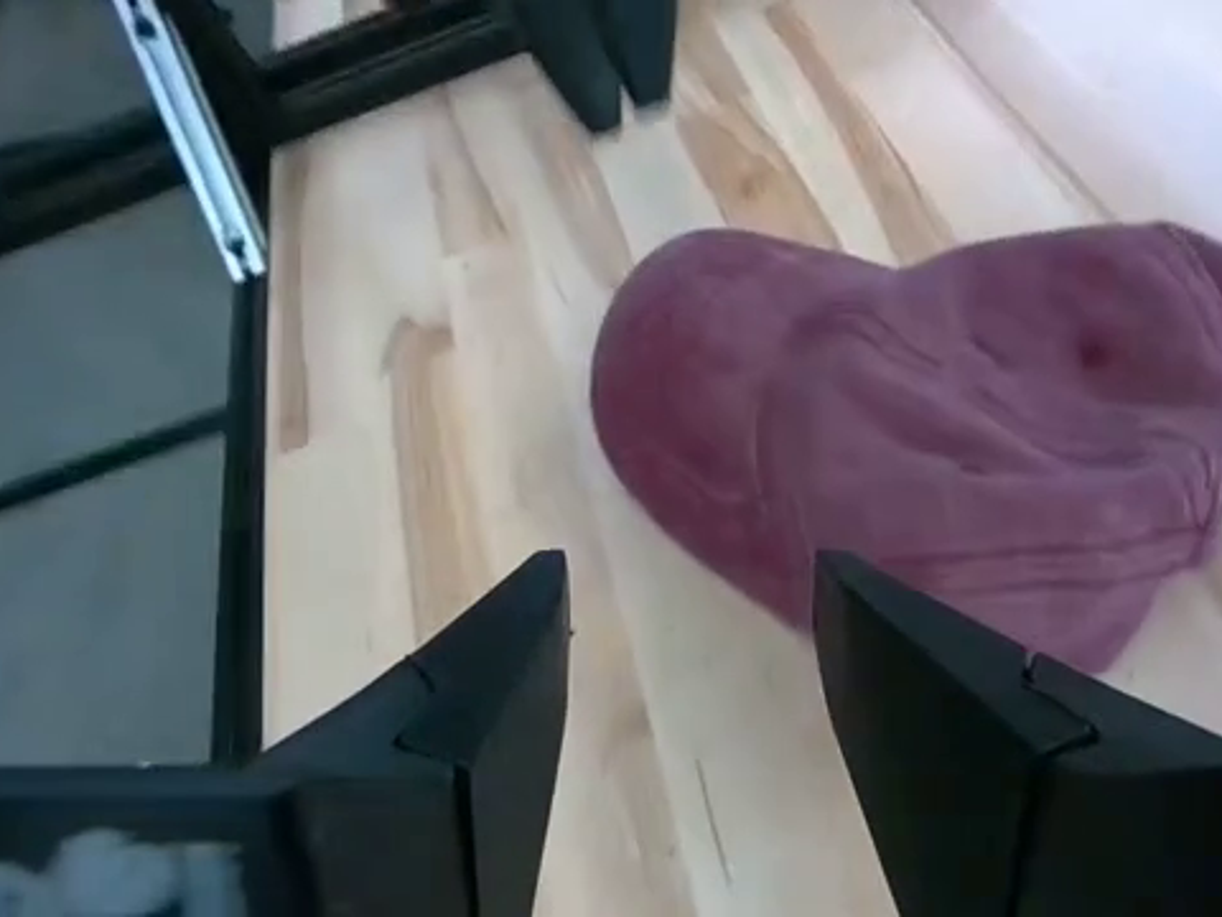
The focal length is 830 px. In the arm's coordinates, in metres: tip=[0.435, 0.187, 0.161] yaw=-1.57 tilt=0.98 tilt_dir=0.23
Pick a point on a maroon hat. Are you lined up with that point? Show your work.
Maroon hat: at (976, 416)
Spot straight below the gripper: (842, 815)
Gap right in the image ~ 0.055 m
Gap up in the image ~ 0.091 m
Image right, in the arm's axes = (cos(yaw), sin(yaw)) = (cos(-1.57), sin(-1.57)) = (0.001, -1.000)
Image up, in the arm's axes = (-sin(yaw), cos(yaw)) = (1.000, 0.001)
Move = gap right * image right + gap up * image up = 0.055 * (0.001, -1.000) + 0.091 * (1.000, 0.001) = (0.091, -0.055) m
New position = tip + move = (0.435, 0.187) + (0.091, -0.055) = (0.526, 0.132) m
Length of the move = sqrt(0.091**2 + (-0.055)**2) = 0.106 m
Lined up (within 0.02 m)? 0.106 >= 0.02, so no
